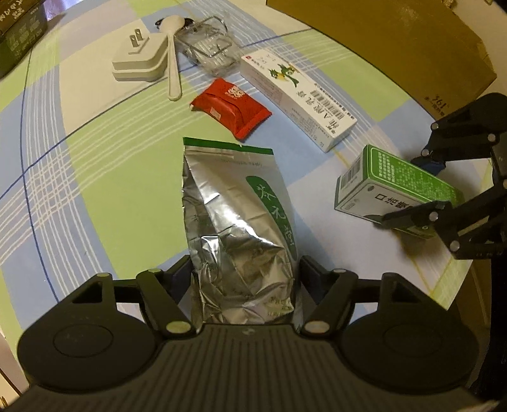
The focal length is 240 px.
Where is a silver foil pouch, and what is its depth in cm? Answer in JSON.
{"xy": [235, 222], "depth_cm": 12.2}
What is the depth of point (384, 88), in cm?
25.1
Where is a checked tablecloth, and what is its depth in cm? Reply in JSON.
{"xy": [95, 177], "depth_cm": 18.3}
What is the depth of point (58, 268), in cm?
15.4
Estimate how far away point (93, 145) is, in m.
0.191
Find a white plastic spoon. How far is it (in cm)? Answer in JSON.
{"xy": [172, 54], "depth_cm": 21.4}
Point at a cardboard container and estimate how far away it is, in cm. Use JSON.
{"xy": [396, 41], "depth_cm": 20.5}
